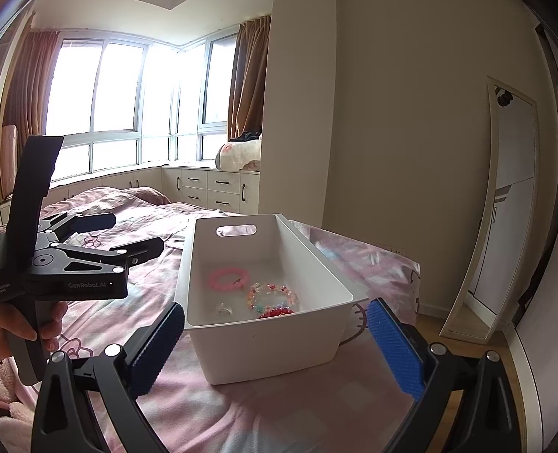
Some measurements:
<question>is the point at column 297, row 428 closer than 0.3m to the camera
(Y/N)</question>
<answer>Y</answer>
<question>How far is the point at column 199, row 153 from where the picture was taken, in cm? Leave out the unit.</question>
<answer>260.6</answer>
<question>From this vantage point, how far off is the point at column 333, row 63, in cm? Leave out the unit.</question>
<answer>85.9</answer>
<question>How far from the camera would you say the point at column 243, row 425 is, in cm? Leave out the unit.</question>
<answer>14.4</answer>
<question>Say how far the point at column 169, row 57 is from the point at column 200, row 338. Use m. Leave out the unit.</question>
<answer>3.531</answer>
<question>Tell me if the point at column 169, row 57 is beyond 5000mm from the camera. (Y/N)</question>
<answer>N</answer>
